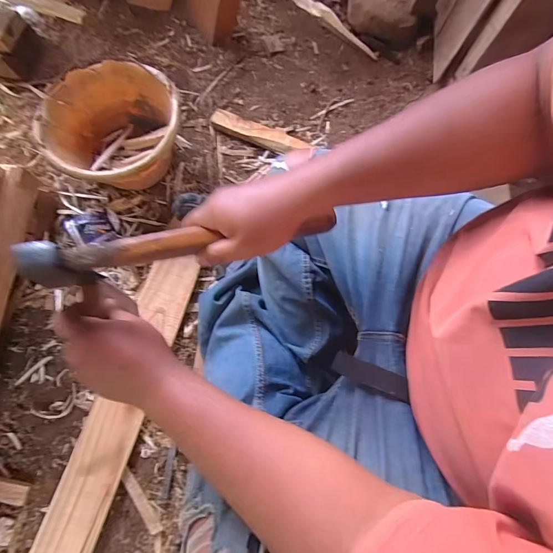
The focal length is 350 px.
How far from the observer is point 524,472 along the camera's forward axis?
21.6cm

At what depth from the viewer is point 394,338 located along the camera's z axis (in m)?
0.421

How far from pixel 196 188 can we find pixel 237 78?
30.2cm

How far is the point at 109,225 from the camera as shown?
733mm

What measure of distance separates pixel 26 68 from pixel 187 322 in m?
0.744

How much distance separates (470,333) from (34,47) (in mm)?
1107

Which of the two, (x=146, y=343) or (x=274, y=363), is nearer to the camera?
(x=146, y=343)

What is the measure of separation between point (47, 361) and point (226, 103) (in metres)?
0.683

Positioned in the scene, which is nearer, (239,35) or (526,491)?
(526,491)

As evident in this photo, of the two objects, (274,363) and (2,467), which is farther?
(2,467)

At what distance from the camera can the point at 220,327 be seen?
0.589 meters

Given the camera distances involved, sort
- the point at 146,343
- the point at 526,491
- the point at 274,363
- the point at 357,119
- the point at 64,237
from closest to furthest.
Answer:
1. the point at 526,491
2. the point at 146,343
3. the point at 274,363
4. the point at 64,237
5. the point at 357,119

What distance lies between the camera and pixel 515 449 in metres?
0.230

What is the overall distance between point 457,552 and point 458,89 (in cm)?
35.5

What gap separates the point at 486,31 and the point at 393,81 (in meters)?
0.242

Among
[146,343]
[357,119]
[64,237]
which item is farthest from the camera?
[357,119]

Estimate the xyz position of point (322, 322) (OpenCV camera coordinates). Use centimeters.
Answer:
(7.2, 7.3, 54.7)

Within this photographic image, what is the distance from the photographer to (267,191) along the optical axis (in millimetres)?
342

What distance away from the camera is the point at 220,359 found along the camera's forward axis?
560mm

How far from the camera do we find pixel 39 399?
642mm

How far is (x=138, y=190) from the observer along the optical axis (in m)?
0.783

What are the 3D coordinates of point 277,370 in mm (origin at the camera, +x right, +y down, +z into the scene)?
(1, 142, 522)

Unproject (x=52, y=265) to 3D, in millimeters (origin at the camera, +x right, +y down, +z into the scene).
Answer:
(-202, -10, 315)
